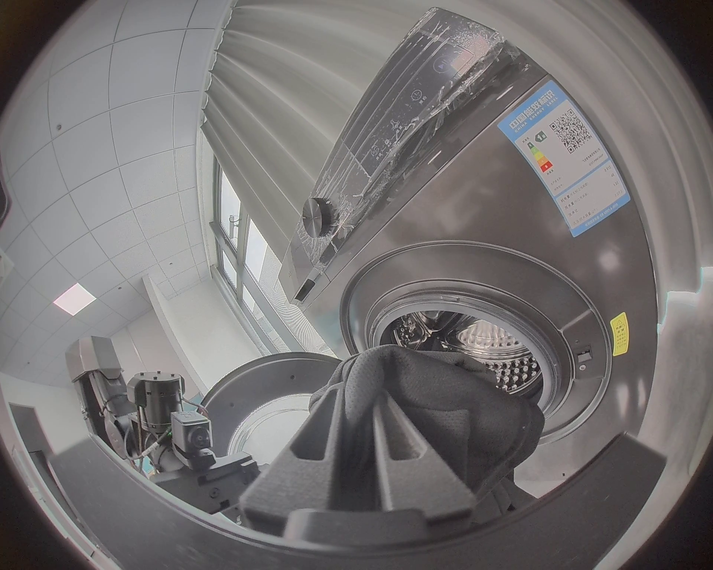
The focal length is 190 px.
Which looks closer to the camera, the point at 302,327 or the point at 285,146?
the point at 285,146

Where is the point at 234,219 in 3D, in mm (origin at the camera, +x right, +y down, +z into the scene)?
(-1407, -755, 1929)

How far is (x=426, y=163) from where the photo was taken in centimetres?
15.1

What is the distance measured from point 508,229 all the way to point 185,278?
440.7cm

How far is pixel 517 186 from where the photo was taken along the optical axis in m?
0.12

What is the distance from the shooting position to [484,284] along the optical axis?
0.593 feet

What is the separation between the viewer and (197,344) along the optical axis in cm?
282.5

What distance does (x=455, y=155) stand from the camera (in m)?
0.13

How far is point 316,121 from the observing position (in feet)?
2.08

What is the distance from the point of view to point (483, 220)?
14.8 cm

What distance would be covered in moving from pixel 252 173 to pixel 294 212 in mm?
452

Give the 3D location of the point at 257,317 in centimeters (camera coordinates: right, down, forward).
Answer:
(-188.5, 61.2, 339.4)

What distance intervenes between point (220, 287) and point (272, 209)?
3305 mm

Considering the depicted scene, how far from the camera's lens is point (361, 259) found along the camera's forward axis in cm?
26.5

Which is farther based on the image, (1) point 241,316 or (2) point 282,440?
(1) point 241,316

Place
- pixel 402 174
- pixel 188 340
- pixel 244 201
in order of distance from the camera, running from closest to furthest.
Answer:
pixel 402 174, pixel 244 201, pixel 188 340

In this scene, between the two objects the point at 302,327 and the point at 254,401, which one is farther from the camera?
the point at 302,327

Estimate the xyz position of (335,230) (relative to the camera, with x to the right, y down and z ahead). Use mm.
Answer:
(-29, -74, 257)

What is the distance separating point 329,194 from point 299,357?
30.7 cm

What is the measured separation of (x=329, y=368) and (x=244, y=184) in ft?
4.30

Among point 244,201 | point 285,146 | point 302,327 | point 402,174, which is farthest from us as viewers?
point 302,327

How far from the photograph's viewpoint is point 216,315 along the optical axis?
323.8 centimetres

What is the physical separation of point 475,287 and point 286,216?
102.1 centimetres
